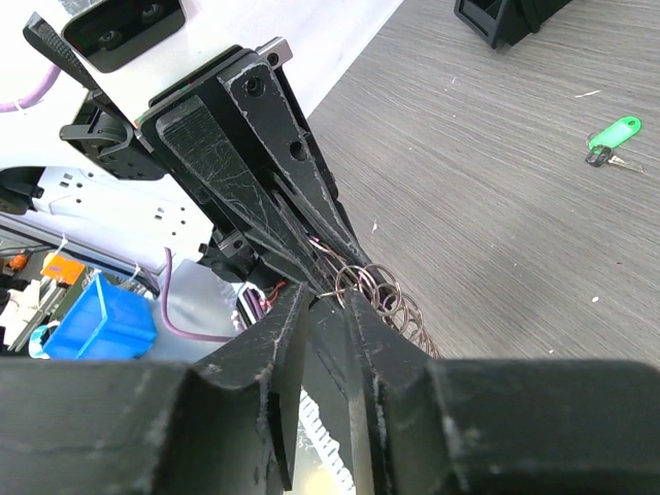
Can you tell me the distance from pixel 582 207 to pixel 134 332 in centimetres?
73.5

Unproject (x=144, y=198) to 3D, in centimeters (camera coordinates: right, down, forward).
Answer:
(-22.6, -5.9, 48.7)

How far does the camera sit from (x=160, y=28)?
0.158m

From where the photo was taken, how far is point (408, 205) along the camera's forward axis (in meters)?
0.539

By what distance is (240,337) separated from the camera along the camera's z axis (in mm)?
94

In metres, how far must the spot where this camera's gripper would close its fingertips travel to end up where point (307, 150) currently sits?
0.070

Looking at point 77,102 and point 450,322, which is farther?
point 450,322

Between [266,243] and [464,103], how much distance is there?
450 mm

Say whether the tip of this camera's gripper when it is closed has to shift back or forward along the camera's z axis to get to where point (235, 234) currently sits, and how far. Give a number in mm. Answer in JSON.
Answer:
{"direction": "forward", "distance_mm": 81}

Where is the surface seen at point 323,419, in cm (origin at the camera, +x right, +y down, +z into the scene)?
(-1.0, 20.8, 48.7)

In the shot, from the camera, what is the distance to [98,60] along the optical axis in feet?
0.504

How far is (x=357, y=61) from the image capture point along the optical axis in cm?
74.3

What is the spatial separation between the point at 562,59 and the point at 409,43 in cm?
26.5

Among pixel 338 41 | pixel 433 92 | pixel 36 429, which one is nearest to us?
pixel 36 429

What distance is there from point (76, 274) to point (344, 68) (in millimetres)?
894

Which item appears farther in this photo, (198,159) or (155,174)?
(155,174)

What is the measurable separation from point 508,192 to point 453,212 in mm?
67

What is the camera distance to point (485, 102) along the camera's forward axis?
52.8cm

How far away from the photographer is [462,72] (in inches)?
22.54

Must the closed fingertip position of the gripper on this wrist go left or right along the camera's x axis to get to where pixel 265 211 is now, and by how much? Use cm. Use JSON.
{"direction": "left", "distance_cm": 2.6}

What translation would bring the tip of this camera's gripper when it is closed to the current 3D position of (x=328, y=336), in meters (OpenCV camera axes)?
(-0.001, 0.100, 0.382)

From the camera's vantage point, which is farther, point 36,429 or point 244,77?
point 244,77

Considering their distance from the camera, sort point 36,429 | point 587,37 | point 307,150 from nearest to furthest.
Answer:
point 36,429, point 307,150, point 587,37

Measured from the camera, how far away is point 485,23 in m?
0.528

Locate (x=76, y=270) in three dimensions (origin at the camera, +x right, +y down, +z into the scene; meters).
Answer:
(-0.689, 0.064, 1.082)

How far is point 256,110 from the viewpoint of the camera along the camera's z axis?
0.169m

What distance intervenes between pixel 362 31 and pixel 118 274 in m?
0.690
